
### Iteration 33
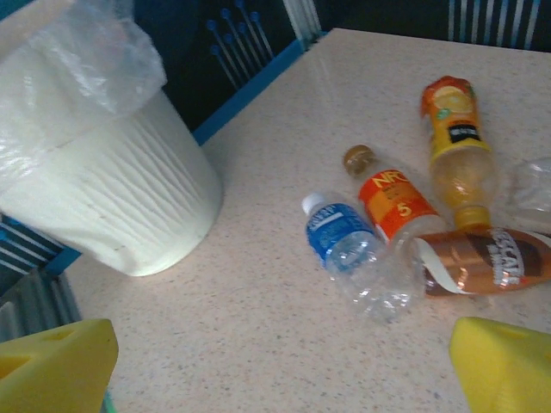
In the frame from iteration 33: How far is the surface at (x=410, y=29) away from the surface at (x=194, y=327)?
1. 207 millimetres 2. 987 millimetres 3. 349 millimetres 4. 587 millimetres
4. 587 millimetres

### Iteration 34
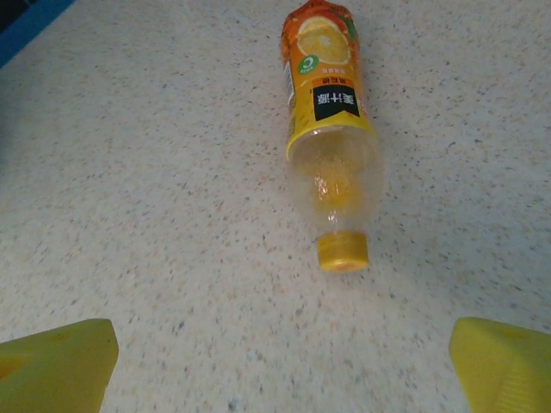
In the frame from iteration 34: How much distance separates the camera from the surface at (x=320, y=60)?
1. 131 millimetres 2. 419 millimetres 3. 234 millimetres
3. 234 millimetres
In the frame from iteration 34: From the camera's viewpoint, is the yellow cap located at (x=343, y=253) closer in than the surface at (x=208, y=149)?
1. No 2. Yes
2. Yes
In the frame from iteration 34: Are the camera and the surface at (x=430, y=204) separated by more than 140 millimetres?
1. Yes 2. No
1. Yes
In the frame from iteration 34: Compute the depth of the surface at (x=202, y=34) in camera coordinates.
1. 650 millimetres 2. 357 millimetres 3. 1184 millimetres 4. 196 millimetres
2. 357 millimetres
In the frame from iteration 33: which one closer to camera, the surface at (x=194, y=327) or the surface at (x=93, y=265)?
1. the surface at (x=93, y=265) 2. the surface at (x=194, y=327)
2. the surface at (x=194, y=327)
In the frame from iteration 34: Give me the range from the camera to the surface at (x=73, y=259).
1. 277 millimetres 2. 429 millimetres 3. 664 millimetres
1. 277 millimetres
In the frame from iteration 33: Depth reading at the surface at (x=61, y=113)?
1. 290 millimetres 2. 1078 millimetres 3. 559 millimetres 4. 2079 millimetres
1. 290 millimetres
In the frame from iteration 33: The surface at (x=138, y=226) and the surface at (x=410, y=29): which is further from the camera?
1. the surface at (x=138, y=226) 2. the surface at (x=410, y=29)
2. the surface at (x=410, y=29)
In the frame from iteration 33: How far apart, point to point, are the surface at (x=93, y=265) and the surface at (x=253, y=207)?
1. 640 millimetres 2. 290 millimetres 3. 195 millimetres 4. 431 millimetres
2. 290 millimetres
